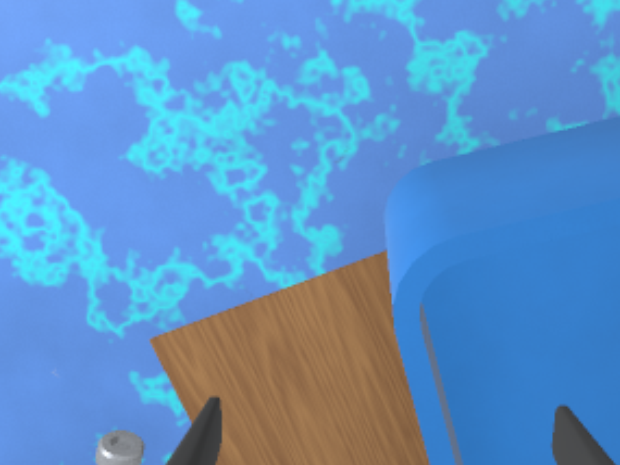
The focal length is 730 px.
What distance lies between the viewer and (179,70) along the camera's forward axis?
0.879 ft

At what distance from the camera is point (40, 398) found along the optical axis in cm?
31.8

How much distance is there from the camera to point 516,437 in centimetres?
30.3

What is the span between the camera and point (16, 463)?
12.99 inches

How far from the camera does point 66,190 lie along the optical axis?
0.941 ft

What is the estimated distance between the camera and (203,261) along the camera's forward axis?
293 millimetres

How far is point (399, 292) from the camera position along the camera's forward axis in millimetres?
199
